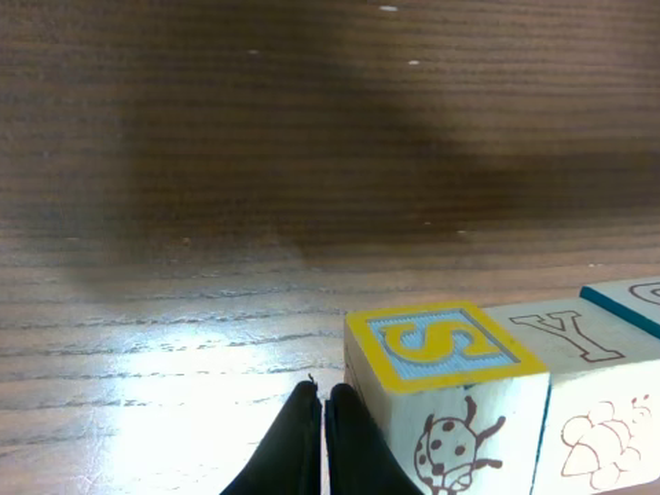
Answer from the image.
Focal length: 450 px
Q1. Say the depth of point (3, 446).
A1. 12.9 cm

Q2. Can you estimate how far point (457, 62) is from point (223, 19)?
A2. 7.4 cm

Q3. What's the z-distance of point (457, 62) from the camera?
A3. 14.5 cm

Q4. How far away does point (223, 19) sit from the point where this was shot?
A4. 12.5 cm

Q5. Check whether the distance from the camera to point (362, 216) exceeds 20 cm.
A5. No

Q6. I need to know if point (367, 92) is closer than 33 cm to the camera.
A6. Yes

